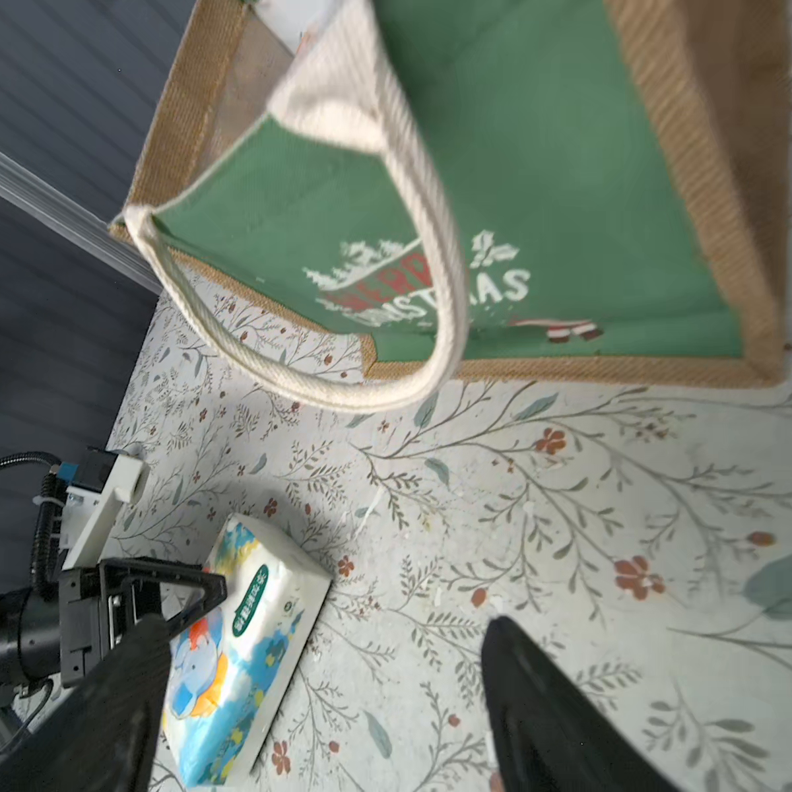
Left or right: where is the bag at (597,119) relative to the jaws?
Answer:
Right.
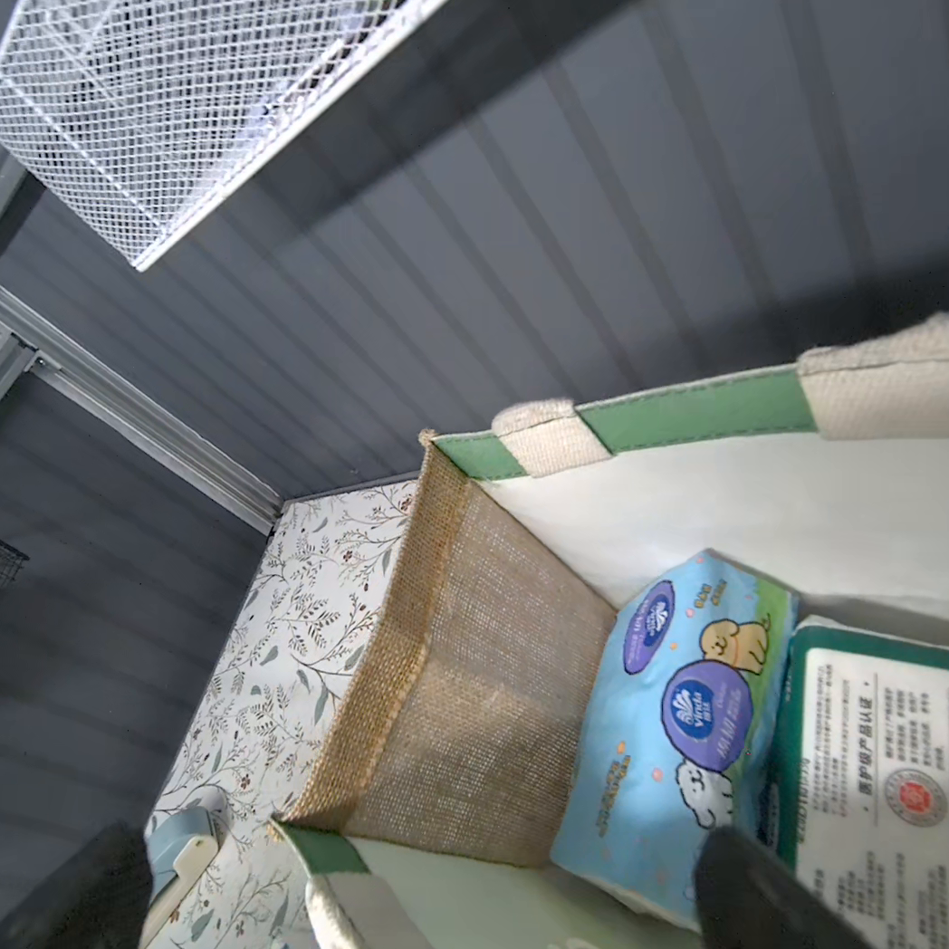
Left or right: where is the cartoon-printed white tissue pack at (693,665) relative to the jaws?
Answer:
Right.
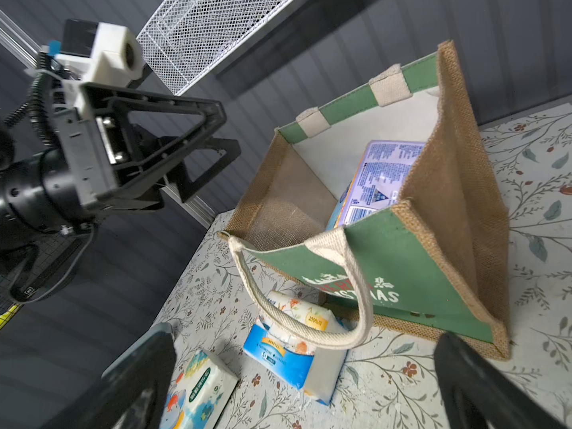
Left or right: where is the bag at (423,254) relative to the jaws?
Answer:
Right.
